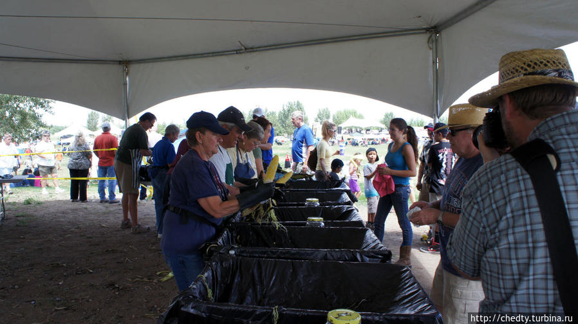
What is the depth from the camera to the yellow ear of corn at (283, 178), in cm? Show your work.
Edge pixels: (276, 183), (292, 172)
Real size parallel to the image plane ≈ 16.4 cm
Apparent size = √((292 - 276)² + (183 - 172)²) = 19 px
Focal length ≈ 330 px
Distance from the camera = focal length × real size / apparent size = 330 × 16.4 / 19 = 284.8 cm
